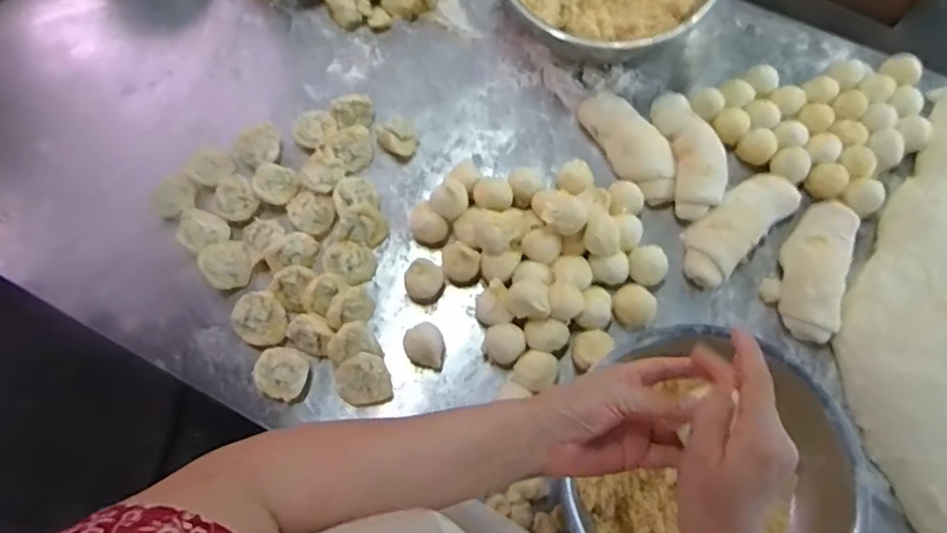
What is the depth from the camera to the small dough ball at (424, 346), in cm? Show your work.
Opposite edges: (424, 321), (425, 368)
Real span across the line of sight: about 5.3 cm
Apparent span = sqrt((425 - 424)^2 + (368 - 321)^2) = 47 px
Focal length: about 570 px
Distance = focal length * real span / apparent span = 570 * 5.3 / 47 = 64.3 cm
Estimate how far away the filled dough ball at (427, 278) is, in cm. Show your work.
Opposite edges: (423, 258), (423, 304)
Real span across the line of sight: about 5.4 cm
Apparent span = 304 - 258 = 46 px
Distance = focal length * real span / apparent span = 570 * 5.4 / 46 = 66.9 cm
